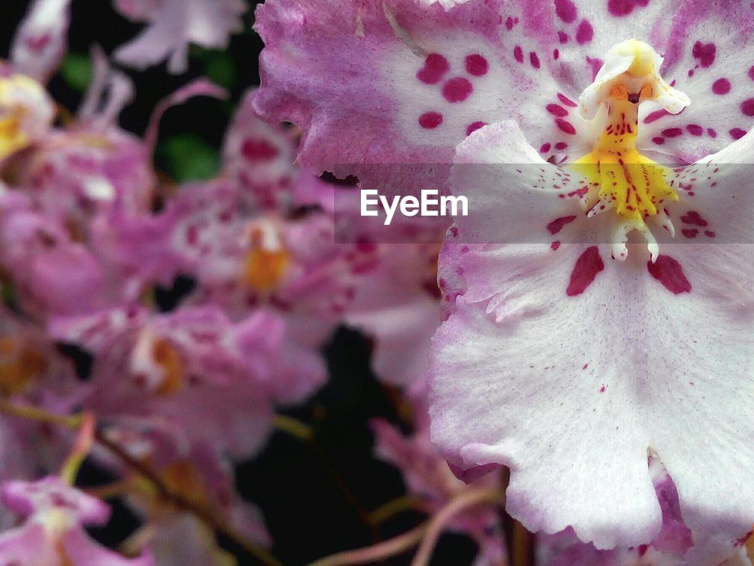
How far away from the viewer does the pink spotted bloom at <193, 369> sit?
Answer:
It's 0.257 meters away.
